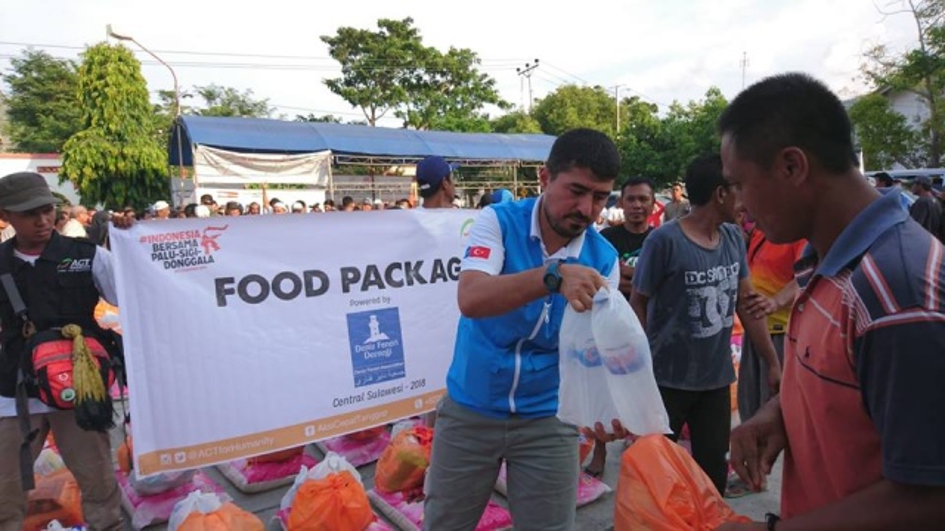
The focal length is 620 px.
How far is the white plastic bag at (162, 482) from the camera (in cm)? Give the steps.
Edge pixels: (128, 481), (192, 479)
Physical size ≈ 37.6 cm
Apparent size = √((192 - 128)² + (481 - 479)²) = 64 px
Depth = focal length · physical size / apparent size = 620 · 37.6 / 64 = 364.2 cm
